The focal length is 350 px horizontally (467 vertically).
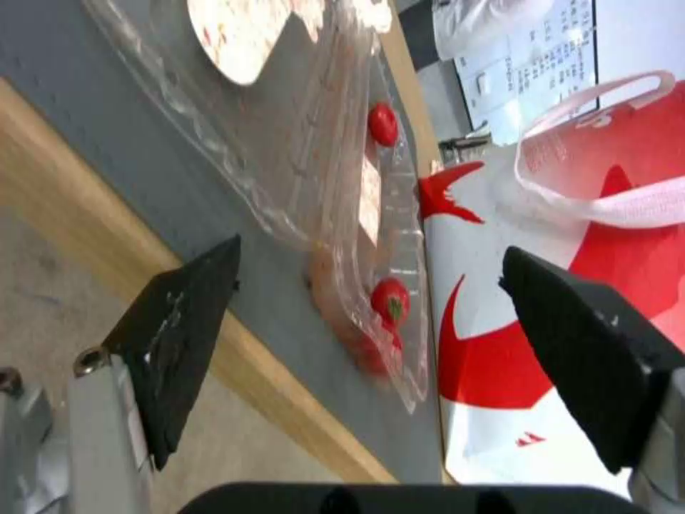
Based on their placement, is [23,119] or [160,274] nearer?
[23,119]

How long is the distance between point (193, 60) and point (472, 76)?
3.284 m

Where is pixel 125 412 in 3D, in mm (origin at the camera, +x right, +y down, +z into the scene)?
(-43, 23, 67)

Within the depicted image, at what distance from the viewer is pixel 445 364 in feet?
1.056

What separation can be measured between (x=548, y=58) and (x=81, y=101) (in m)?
3.341

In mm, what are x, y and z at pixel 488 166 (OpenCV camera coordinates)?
(167, -79, 395)

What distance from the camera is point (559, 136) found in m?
0.336

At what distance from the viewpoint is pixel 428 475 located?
25.2 cm

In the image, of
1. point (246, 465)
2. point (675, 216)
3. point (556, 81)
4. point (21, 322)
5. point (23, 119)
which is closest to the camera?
point (23, 119)

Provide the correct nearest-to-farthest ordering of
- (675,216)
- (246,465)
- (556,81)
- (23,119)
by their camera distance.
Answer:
(23,119), (675,216), (246,465), (556,81)

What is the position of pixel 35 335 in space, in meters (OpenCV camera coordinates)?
(-0.570, 0.107, 0.633)

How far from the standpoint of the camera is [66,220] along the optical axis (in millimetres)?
85

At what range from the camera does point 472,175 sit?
0.406 m

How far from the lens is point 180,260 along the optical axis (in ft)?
0.334

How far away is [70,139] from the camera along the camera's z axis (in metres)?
0.080

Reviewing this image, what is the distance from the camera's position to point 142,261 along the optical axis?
94 millimetres

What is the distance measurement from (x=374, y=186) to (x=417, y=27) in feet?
6.850

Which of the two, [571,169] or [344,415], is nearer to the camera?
[344,415]

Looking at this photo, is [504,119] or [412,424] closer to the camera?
[412,424]

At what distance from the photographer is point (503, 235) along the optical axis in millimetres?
335

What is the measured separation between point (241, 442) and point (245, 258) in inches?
39.52

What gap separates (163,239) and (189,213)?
0.038ft

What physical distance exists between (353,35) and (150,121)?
0.685 ft
